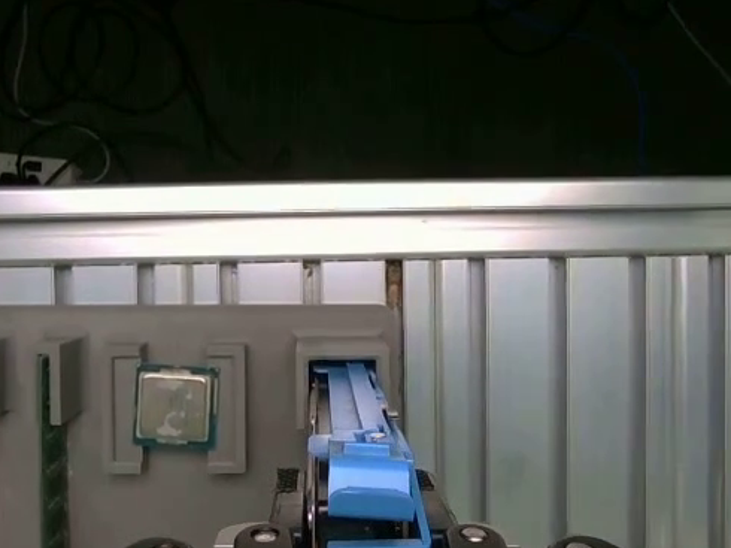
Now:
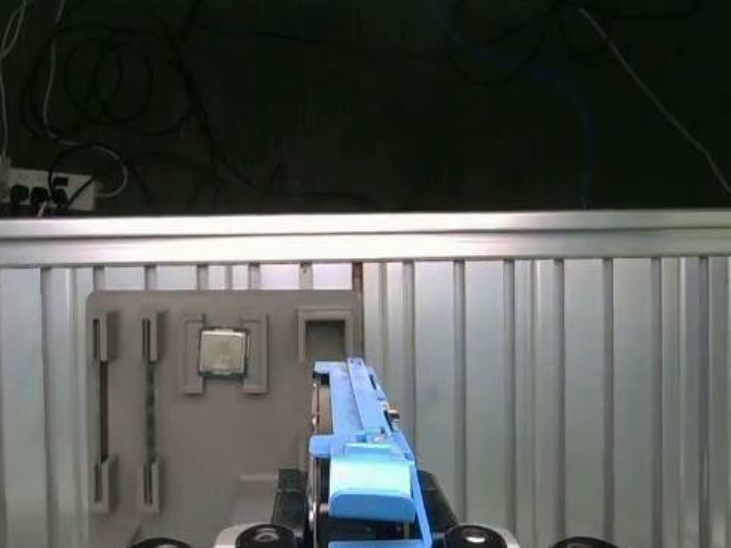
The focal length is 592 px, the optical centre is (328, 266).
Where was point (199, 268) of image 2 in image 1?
[140, 268]
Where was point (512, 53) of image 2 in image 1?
[554, 15]
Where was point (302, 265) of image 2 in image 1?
[304, 263]
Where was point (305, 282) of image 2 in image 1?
[309, 293]
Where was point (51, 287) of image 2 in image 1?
out of view
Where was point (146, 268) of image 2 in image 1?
[57, 269]
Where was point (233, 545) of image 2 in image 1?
on the gripper
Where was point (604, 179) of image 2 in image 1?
[661, 163]
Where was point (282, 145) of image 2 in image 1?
[288, 124]
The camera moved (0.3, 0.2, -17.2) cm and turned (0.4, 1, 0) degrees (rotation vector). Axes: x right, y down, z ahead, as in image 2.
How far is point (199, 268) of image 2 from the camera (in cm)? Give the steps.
Same point in image 1: (140, 268)
Lens distortion: small
With the camera's turn undone = (140, 268) rotated by (-0.4, -1, 0) degrees = (129, 272)
Disparity in x = 129 − 199 = -70 px
Pixels from centre = 129 − 328 = -199 px
Depth = (focal length × move right − pixels from centre × move ahead) / disparity = (592 × 0.3 − (-199) × (-17.2)) / (-70) = (177.6 − 3422.8) / (-70) = -3245.2 / (-70) = 46.4 cm
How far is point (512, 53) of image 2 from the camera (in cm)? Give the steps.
Same point in image 1: (554, 15)
Lens distortion: small
With the camera's turn undone = (554, 15) rotated by (-0.4, -1, 0) degrees = (542, 21)
Disparity in y = 21 − 53 = -32 px
Pixels from centre = 21 − 266 = -245 px
Depth = (focal length × move down − pixels from centre × move ahead) / disparity = (592 × 0.2 − (-245) × (-17.2)) / (-32) = (118.4 − 4214) / (-32) = -4095.6 / (-32) = 128.0 cm
